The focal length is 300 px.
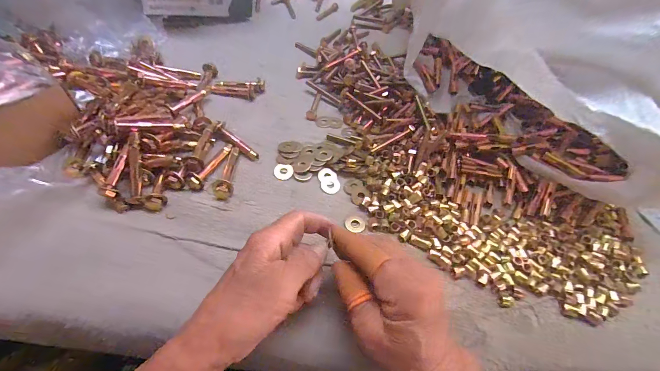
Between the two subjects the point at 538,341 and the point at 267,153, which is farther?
the point at 267,153

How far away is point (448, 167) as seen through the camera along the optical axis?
345 millimetres

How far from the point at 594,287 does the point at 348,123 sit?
304mm

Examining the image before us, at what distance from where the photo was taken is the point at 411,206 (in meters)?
0.308

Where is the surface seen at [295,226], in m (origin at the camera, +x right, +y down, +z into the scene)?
(-0.026, 0.032, 0.231)

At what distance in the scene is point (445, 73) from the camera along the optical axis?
1.410 feet

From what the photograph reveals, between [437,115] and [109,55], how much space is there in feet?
1.352

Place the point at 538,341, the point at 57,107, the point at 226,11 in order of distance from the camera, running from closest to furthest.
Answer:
1. the point at 538,341
2. the point at 57,107
3. the point at 226,11

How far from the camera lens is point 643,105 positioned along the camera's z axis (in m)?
0.297

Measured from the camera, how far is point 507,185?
0.343m

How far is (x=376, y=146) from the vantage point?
360 millimetres

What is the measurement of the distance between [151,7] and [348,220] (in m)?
0.414

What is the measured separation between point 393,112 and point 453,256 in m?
0.197

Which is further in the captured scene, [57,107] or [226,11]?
[226,11]

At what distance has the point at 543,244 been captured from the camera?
30.4 cm

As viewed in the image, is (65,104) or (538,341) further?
(65,104)

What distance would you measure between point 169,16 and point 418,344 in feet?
1.729

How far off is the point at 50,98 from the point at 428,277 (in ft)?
1.206

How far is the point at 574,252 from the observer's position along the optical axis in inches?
11.64

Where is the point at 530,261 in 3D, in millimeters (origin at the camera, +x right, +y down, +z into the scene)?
(195, 74, 292)

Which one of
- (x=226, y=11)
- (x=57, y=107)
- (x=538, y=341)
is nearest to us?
(x=538, y=341)

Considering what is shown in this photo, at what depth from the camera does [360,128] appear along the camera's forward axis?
0.386 m

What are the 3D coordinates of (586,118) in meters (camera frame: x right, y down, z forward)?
(0.230, -0.060, 0.271)
